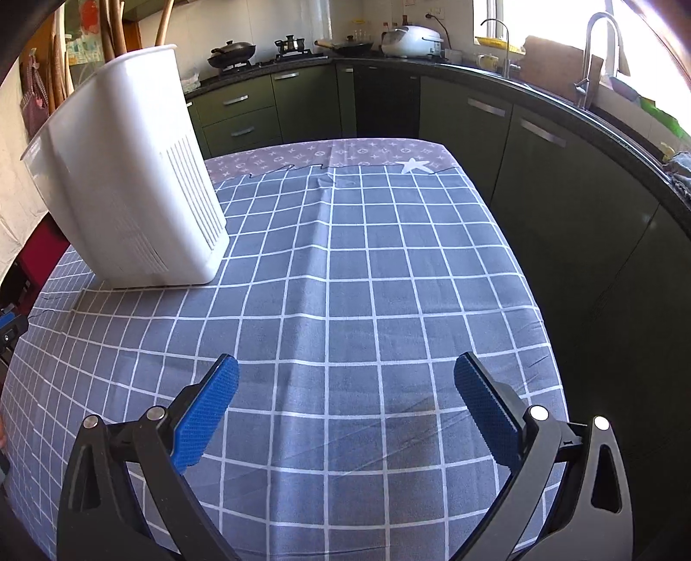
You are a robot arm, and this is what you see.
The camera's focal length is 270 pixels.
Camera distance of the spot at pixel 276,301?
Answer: Approximately 0.154 m.
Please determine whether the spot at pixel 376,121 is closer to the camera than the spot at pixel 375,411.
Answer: No.
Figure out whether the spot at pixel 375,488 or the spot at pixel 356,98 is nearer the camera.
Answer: The spot at pixel 375,488.
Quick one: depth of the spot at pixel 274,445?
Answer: Approximately 0.103 m.
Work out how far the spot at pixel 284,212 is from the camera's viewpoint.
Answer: Approximately 0.213 m.
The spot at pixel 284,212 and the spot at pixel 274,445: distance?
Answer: Approximately 0.174 m.
